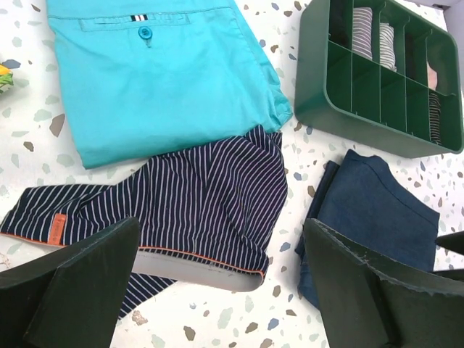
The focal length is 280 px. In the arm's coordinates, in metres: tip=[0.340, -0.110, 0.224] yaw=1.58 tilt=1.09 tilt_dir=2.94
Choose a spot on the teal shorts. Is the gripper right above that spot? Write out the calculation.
Teal shorts: pixel (162, 76)
Going straight down, the gripper lands at: (164, 229)
Gap right in the image ≈ -0.015 m
Gap up in the image ≈ 0.178 m
Image right, in the arm's axes = (cos(yaw), sin(yaw)) = (cos(1.58), sin(1.58)) = (-0.009, 1.000)
Image up, in the arm's axes = (-sin(yaw), cos(yaw)) = (-1.000, -0.009)
Move = gap right × image right + gap up × image up = -0.015 × (-0.009, 1.000) + 0.178 × (-1.000, -0.009) = (-0.178, -0.017) m
Target = tip + move = (0.340, -0.110) + (-0.178, -0.017) = (0.162, -0.127) m
Distance to move = √((-0.178)² + (-0.017)²) = 0.179 m
Lined up (within 0.02 m)? 0.179 ≥ 0.02, so no
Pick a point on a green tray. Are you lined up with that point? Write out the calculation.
Green tray: pixel (345, 94)
Going straight down, the gripper lands at: (164, 229)
Gap right in the image ≈ 0.248 m
Gap up in the image ≈ 0.198 m
Image right, in the arm's axes = (cos(yaw), sin(yaw)) = (cos(1.58), sin(1.58)) = (-0.009, 1.000)
Image up, in the arm's axes = (-sin(yaw), cos(yaw)) = (-1.000, -0.009)
Move = gap right × image right + gap up × image up = 0.248 × (-0.009, 1.000) + 0.198 × (-1.000, -0.009) = (-0.200, 0.246) m
Target = tip + move = (0.340, -0.110) + (-0.200, 0.246) = (0.140, 0.136) m
Distance to move = √((-0.200)² + 0.246²) = 0.317 m
Lined up (within 0.02 m)? 0.317 ≥ 0.02, so no
